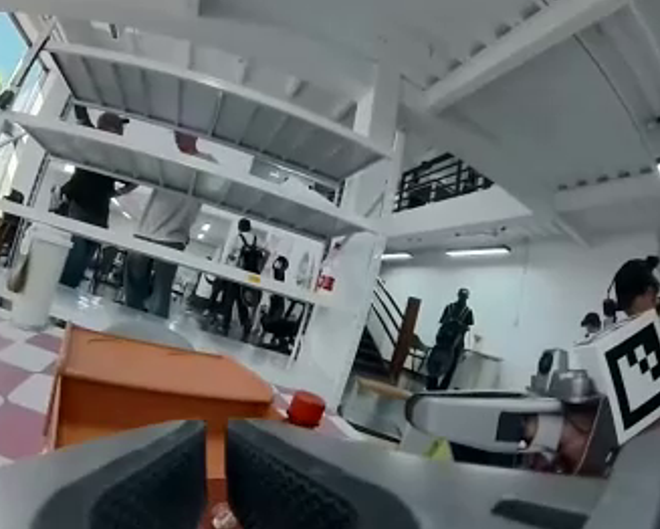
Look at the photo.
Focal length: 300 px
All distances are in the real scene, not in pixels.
The point at (434, 194) lies at a distance from the point at (457, 136) of about 3.25 meters.
Ranking the point at (434, 194) and the point at (436, 354) by depth, the farther comes out as the point at (434, 194).
The 3D distance between the point at (196, 106) and the point at (436, 354) comes to 4.18 meters.
Seen from the camera, the point at (196, 106) lies at a depth of 1.45 meters.
Taking depth into account, the point at (152, 235) and the point at (305, 77) are 1.64 meters apart.
From the viewpoint of this photo, the point at (152, 235) is 1.73 meters away.
Seen from the camera, the point at (305, 77) lies at a depth of 2.17 meters.
